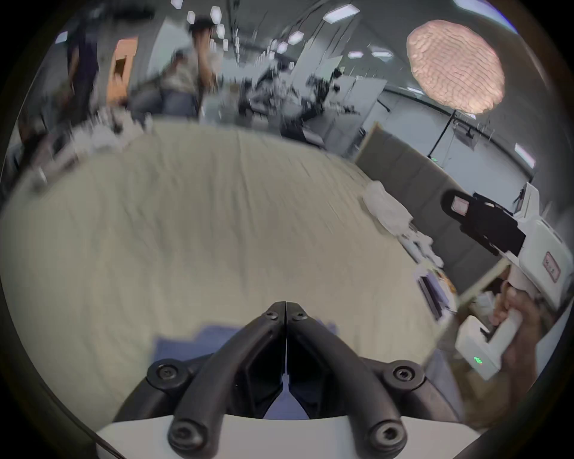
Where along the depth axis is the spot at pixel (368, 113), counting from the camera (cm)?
About 208 centimetres
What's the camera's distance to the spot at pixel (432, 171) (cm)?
About 65 centimetres
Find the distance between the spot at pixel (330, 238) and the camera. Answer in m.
About 0.41 metres
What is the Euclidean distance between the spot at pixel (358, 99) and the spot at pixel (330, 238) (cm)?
About 320 centimetres
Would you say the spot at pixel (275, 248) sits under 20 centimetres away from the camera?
No
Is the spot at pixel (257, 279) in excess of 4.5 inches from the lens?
Yes
